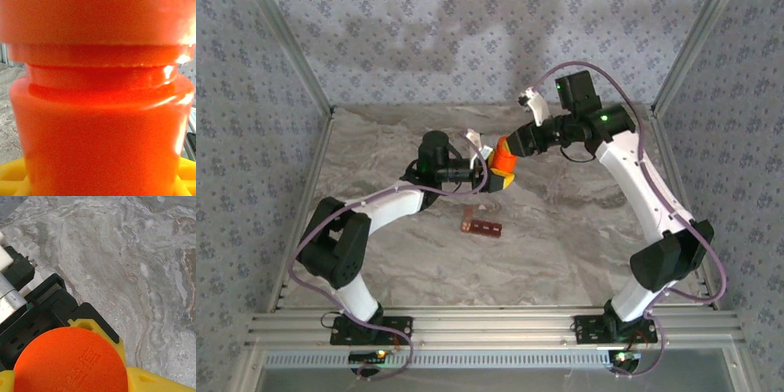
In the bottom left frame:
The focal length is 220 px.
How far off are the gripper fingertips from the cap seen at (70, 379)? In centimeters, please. roughly 0.6 centimeters
